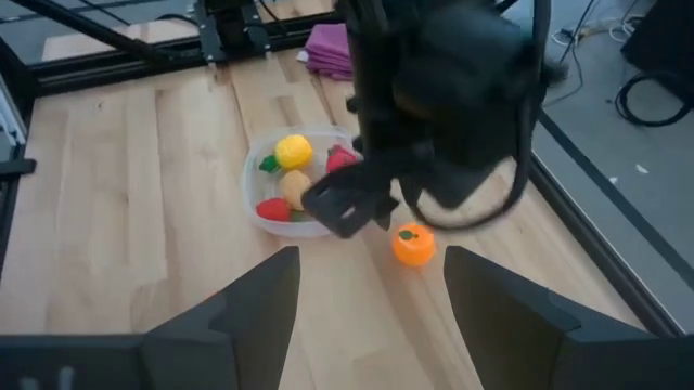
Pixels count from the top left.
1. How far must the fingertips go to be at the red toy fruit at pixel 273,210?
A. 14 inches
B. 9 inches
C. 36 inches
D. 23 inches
A. 14 inches
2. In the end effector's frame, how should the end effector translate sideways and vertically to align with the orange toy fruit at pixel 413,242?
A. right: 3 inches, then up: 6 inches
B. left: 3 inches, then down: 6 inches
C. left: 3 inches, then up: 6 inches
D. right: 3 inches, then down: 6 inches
D. right: 3 inches, then down: 6 inches
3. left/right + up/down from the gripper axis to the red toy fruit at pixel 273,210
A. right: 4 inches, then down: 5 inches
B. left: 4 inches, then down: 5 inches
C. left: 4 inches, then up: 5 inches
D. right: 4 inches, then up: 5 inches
B. left: 4 inches, then down: 5 inches
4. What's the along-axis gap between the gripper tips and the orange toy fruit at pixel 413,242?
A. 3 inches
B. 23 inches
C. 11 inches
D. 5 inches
C. 11 inches
